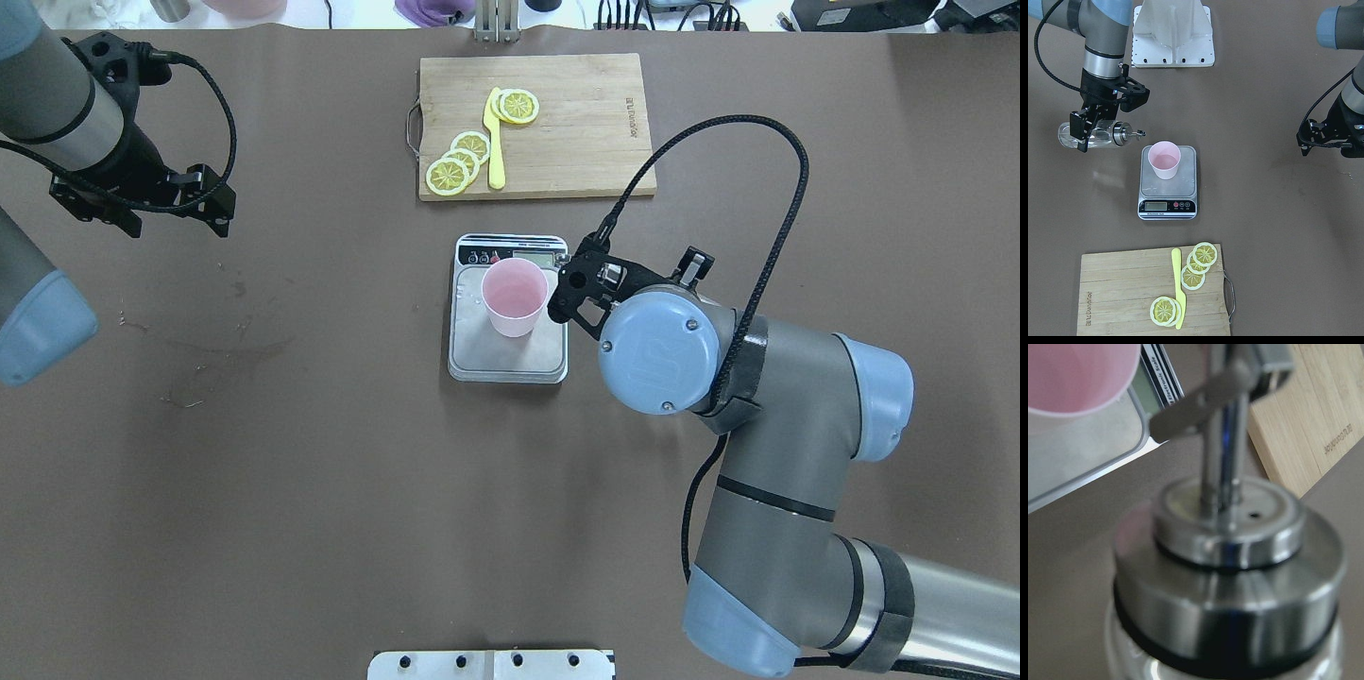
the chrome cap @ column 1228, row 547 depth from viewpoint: 5.3 inches.
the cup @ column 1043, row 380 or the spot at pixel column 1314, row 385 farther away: The spot at pixel column 1314, row 385.
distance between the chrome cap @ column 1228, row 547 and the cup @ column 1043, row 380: 5.9 inches.
